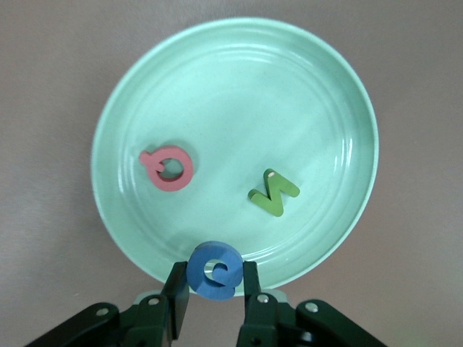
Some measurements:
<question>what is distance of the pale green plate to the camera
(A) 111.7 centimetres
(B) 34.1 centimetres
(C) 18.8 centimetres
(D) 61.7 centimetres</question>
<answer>C</answer>
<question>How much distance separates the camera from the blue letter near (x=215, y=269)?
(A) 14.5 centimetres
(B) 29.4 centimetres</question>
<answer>A</answer>
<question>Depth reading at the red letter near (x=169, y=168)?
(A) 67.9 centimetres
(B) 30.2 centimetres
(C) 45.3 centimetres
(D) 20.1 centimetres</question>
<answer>D</answer>
